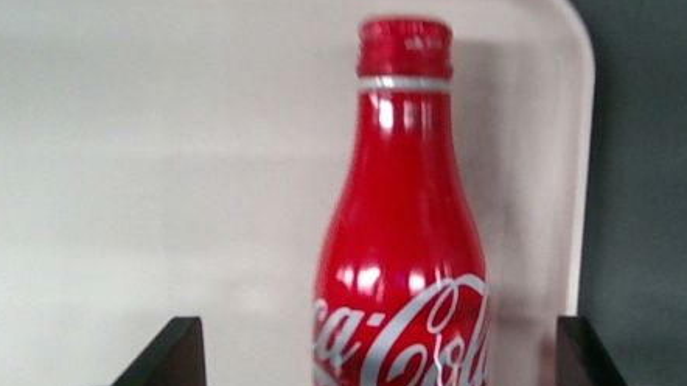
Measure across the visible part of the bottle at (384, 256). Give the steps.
Actual size ≈ 4.7 cm
Endpoints: (320, 256), (482, 256)
Apparent size = 482 − 320 = 162 px
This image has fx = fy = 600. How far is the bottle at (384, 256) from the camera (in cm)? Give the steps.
Depth = focal length × actual size / apparent size = 600 × 4.7 / 162 = 17.4 cm
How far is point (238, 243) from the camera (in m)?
0.221
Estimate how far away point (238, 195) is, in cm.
22.1
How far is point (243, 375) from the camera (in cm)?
22.0
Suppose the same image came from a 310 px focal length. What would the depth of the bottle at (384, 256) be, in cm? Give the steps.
Depth = focal length × actual size / apparent size = 310 × 4.7 / 162 = 9.0 cm
